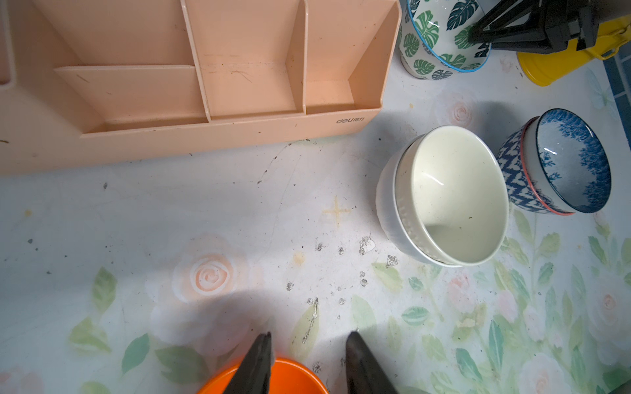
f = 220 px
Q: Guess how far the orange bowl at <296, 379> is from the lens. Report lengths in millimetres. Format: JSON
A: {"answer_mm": 155}
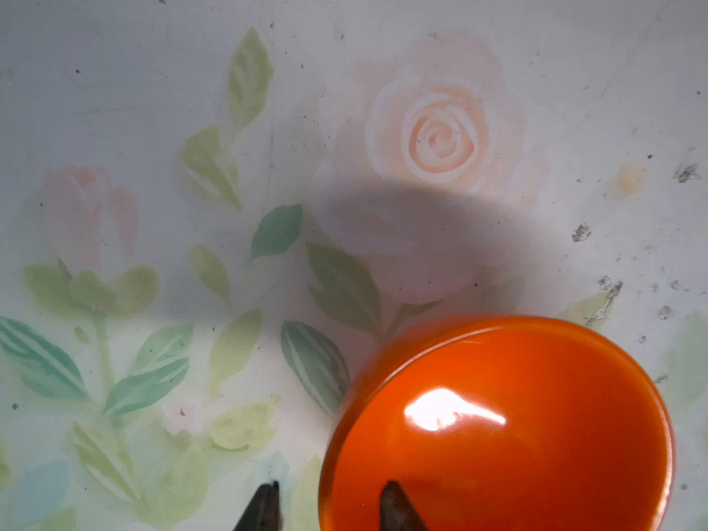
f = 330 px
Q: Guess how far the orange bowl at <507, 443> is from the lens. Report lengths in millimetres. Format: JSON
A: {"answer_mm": 135}
